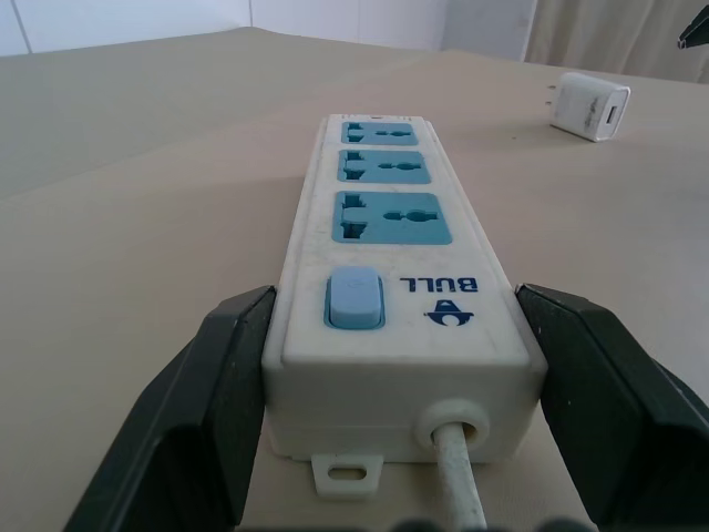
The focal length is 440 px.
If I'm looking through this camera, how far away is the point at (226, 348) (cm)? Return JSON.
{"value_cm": 7.0}
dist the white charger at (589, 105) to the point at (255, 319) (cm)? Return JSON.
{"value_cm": 31.8}
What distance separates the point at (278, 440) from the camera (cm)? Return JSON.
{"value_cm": 9.6}
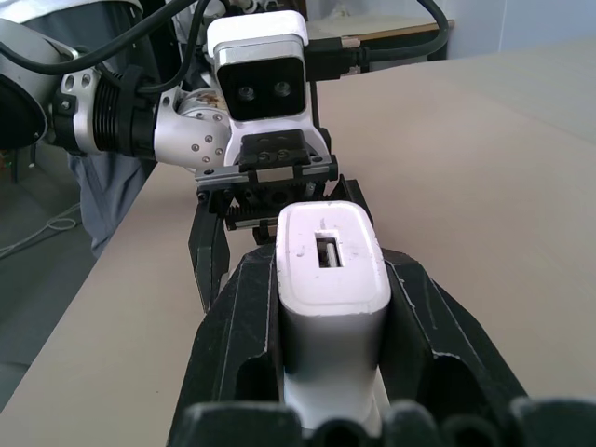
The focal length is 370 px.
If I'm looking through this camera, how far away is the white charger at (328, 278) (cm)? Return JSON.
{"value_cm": 7.4}
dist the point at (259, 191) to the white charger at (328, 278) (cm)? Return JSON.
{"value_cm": 12.4}
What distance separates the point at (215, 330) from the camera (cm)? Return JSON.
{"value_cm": 6.2}
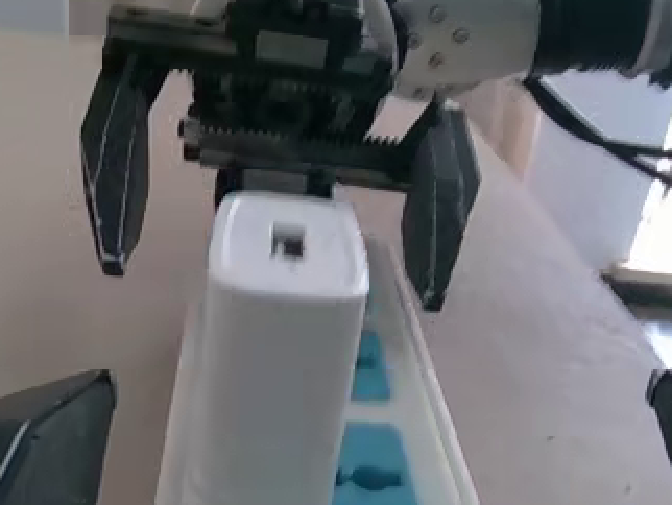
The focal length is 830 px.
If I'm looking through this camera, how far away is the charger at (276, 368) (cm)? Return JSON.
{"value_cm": 11.4}
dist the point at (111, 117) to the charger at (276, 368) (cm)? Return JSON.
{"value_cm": 9.8}
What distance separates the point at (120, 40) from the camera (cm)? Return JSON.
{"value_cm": 19.8}
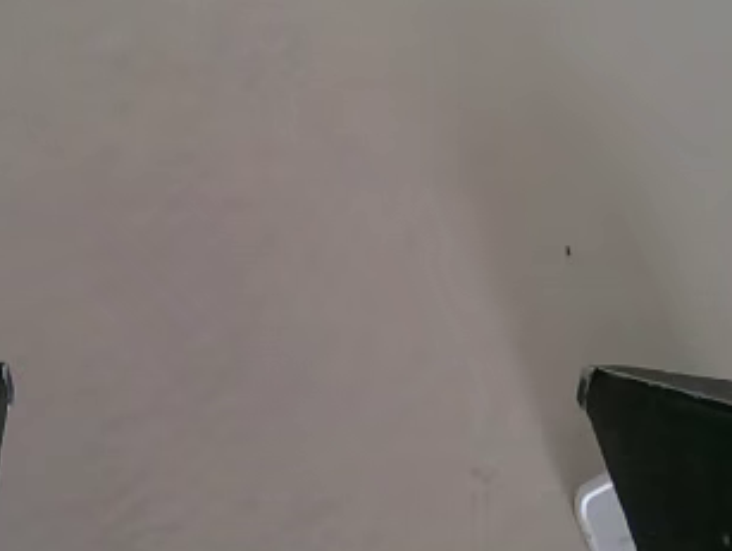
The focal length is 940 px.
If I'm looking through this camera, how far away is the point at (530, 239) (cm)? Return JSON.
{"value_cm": 24.1}
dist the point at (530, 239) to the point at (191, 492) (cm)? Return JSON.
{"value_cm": 11.1}
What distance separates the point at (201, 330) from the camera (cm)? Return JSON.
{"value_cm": 19.1}
